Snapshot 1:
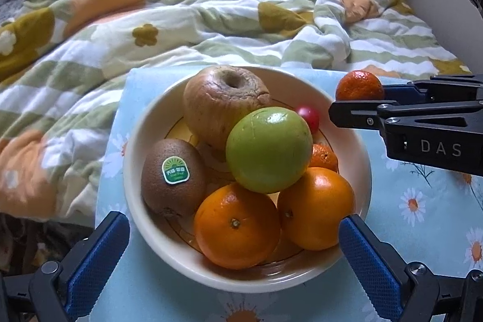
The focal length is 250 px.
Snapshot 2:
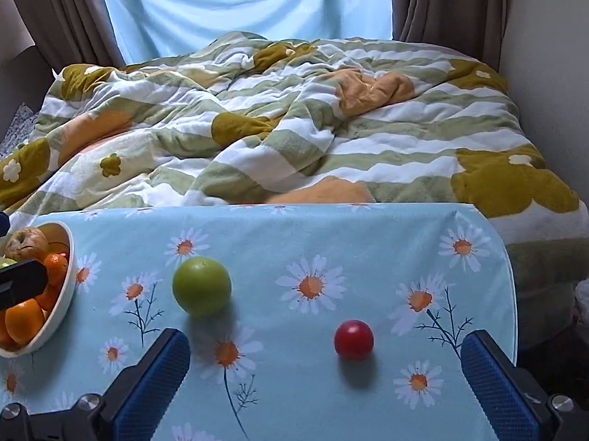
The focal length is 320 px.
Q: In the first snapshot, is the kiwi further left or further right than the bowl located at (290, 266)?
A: Left.
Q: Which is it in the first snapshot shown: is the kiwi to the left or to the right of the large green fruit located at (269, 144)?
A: Left.
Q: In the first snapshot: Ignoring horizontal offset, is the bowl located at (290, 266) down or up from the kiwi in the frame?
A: Down.
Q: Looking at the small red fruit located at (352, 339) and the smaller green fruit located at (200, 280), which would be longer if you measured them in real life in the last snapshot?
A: The smaller green fruit.
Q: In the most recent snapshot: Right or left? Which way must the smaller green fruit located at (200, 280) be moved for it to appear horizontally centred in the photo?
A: Right.
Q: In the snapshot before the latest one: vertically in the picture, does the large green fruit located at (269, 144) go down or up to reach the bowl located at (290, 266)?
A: Down.
